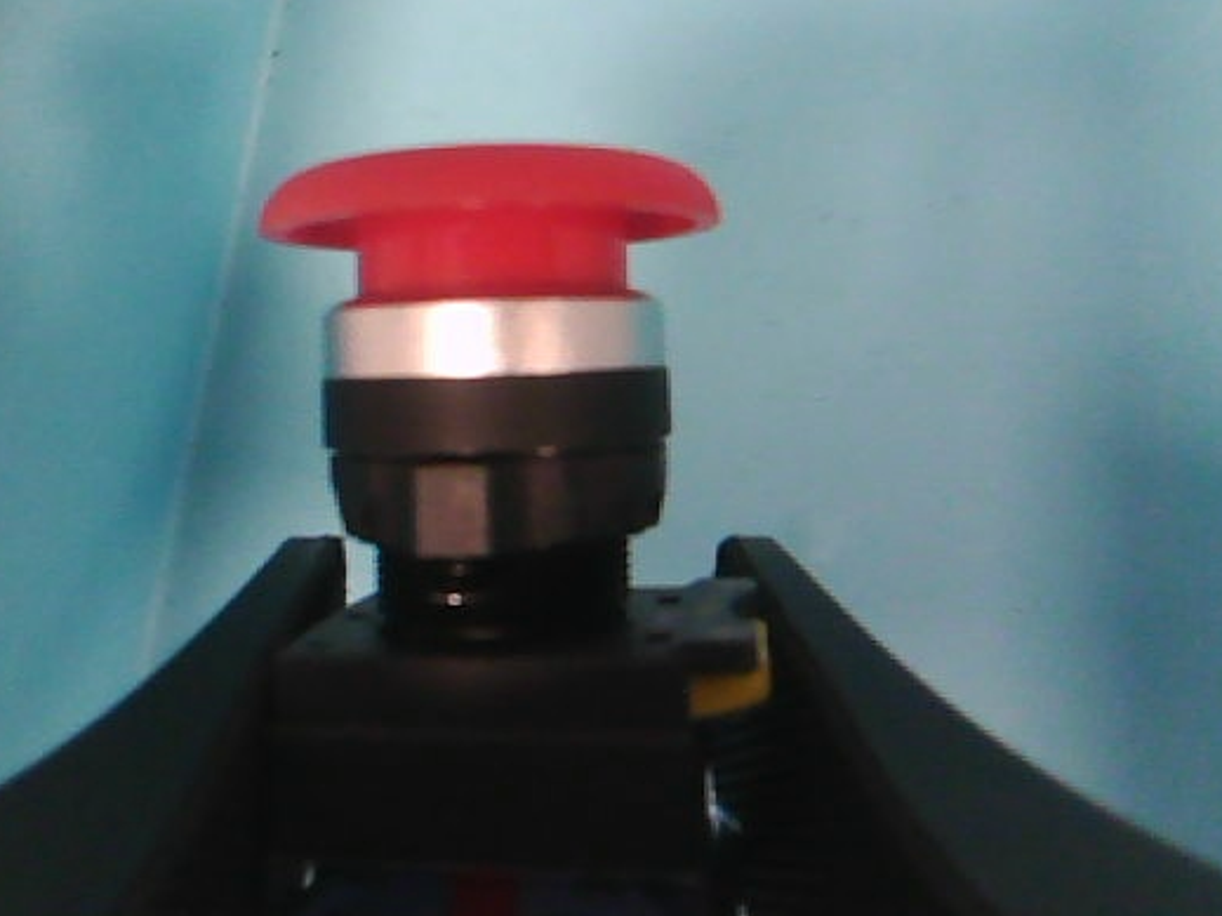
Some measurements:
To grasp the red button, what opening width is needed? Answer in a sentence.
The estimated width of the red button is 0.5 inches.

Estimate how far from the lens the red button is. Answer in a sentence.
Looking through the camera, the red button is about 3.8 inches away.

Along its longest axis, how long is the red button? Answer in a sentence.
The true length of the red button, not its pixel size, is 1.6 inches.

